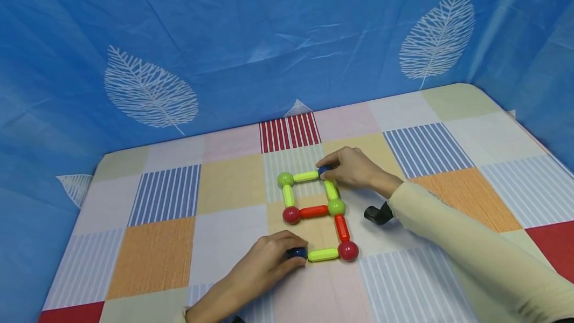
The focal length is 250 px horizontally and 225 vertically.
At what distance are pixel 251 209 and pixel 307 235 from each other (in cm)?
12.6

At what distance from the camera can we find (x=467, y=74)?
0.635 metres

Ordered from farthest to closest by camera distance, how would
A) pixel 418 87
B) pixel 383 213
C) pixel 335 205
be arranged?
1. pixel 418 87
2. pixel 335 205
3. pixel 383 213

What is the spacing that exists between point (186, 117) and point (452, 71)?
0.670m

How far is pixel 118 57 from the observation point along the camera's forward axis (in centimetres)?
44.0

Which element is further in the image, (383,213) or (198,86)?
(198,86)

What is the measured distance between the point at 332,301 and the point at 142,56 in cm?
55.7

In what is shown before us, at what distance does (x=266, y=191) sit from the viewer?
0.538 m

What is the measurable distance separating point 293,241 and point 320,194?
13.8 centimetres

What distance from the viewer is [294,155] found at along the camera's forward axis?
0.583m

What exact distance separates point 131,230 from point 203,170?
0.620 feet

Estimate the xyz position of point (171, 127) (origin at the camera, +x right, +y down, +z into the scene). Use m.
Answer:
(-0.280, -0.091, 0.622)

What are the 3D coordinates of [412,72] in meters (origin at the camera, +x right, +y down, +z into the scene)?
(0.307, -0.241, 0.595)

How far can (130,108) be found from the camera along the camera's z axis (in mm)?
547

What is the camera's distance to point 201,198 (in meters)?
0.554

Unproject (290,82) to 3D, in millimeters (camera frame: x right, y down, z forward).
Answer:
(8, -200, 565)

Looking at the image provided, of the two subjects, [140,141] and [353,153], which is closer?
[353,153]

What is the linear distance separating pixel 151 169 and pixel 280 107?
0.350m

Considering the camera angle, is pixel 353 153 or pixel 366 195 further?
pixel 366 195

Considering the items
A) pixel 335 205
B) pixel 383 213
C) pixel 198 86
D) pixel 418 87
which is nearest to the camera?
pixel 383 213

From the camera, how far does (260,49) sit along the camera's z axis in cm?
48.0

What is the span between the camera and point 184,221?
0.524 meters

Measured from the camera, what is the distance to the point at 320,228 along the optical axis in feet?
1.532
